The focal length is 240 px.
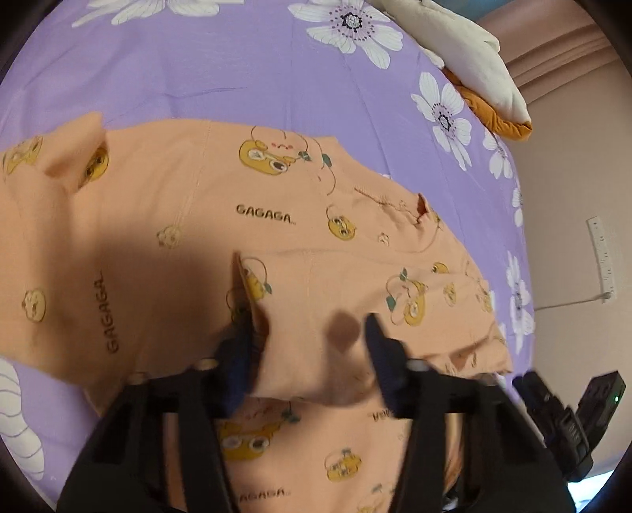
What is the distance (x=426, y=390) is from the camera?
6.2cm

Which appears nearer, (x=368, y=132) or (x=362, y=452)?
(x=362, y=452)

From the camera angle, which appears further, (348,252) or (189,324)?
(348,252)

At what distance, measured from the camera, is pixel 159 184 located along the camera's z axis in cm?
10.1

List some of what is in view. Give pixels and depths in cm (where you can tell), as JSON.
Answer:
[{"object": "wall", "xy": [573, 197]}, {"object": "purple flowered bedspread", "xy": [252, 75], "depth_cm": 15.9}]

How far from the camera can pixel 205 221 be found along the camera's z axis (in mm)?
111

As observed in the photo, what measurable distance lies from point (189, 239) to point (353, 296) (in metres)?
0.095

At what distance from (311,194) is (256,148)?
46mm

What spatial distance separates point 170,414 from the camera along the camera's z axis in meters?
0.061

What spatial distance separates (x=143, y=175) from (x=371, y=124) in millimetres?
226

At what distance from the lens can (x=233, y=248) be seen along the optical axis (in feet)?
0.379

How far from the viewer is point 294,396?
0.331ft

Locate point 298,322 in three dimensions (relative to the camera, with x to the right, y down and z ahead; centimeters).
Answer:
(-0.9, 3.1, 11.2)

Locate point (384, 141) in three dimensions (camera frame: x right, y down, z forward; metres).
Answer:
(0.074, -0.126, 0.235)

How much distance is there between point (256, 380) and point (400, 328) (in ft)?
0.349

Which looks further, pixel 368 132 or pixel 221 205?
pixel 368 132

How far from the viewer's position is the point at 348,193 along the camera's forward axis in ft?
0.562

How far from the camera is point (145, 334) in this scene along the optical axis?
81 millimetres
